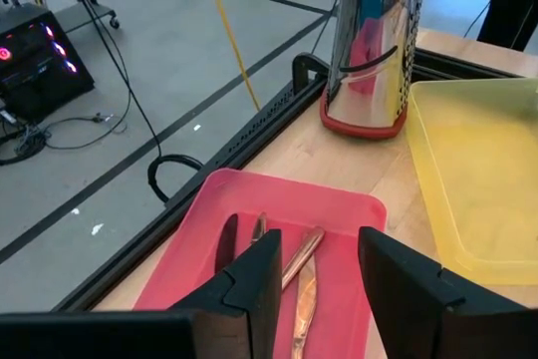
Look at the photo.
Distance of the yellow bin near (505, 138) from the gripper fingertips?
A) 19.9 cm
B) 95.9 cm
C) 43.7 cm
C

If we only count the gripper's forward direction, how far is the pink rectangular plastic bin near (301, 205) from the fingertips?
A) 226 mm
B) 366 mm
A

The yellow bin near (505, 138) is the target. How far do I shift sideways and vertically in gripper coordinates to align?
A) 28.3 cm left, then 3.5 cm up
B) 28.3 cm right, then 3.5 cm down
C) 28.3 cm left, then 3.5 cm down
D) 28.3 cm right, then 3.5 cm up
B

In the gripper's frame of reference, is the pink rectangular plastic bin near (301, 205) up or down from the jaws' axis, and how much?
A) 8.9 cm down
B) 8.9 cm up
A

